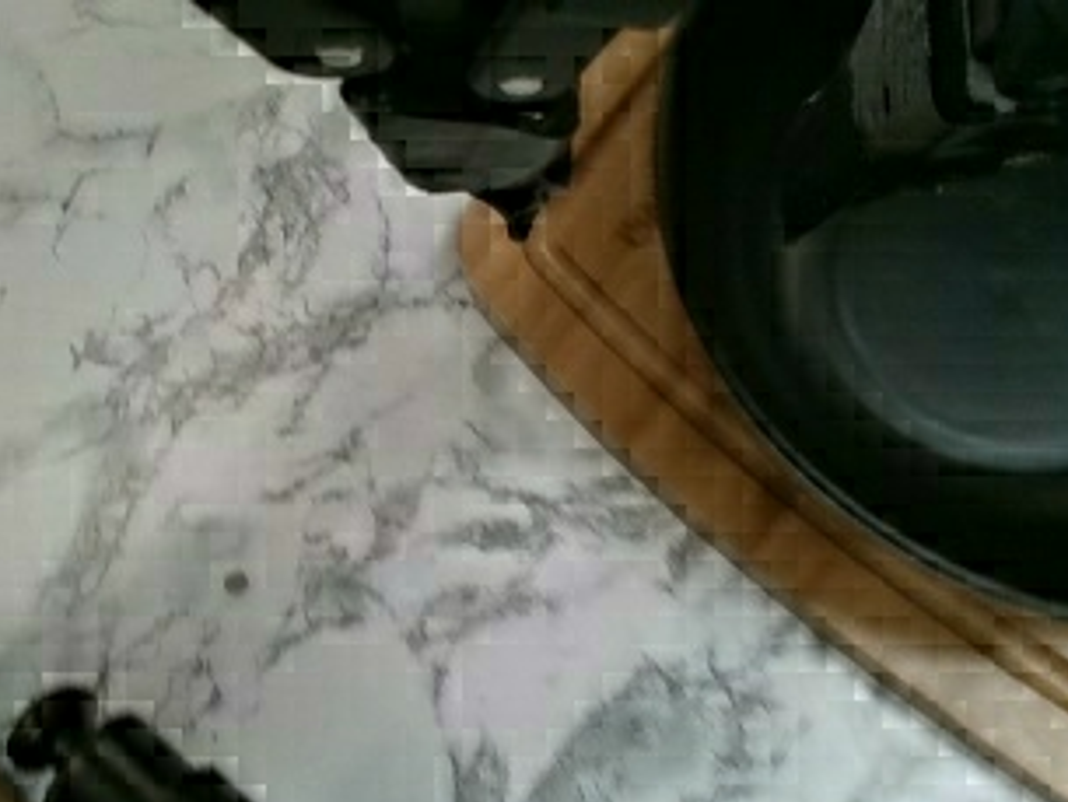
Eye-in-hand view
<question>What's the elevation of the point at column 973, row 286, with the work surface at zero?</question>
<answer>18 millimetres</answer>
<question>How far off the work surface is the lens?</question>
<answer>272 millimetres</answer>
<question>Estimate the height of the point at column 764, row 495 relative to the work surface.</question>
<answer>18 millimetres</answer>
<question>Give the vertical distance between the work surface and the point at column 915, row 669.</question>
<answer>17 millimetres</answer>
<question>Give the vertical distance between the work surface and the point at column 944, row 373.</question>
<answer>18 millimetres</answer>
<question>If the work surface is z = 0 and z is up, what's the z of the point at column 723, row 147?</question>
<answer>58 millimetres</answer>
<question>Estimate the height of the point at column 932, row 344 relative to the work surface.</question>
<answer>19 millimetres</answer>
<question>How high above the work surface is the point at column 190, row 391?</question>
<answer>0 millimetres</answer>
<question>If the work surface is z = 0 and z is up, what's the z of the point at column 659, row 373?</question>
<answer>18 millimetres</answer>
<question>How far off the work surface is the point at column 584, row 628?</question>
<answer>0 millimetres</answer>
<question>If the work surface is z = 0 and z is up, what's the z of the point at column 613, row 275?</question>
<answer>18 millimetres</answer>
